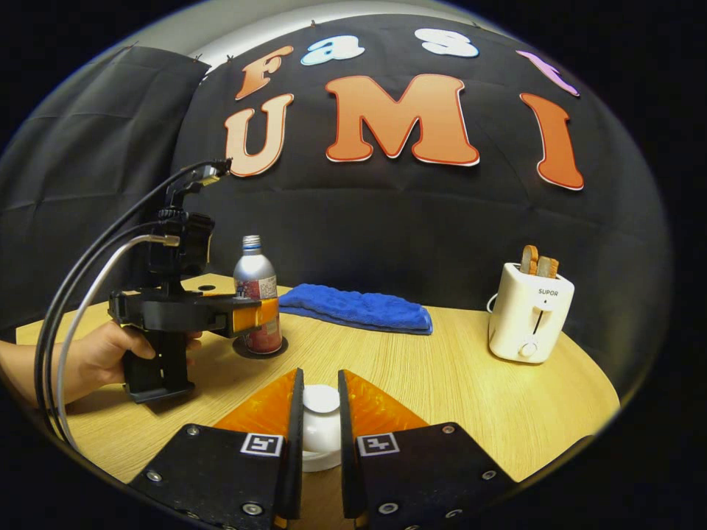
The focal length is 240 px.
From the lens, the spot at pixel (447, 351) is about 36.8 cm away.
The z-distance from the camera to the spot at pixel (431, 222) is 49.0 cm.
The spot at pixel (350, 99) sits 45.0 cm from the camera.
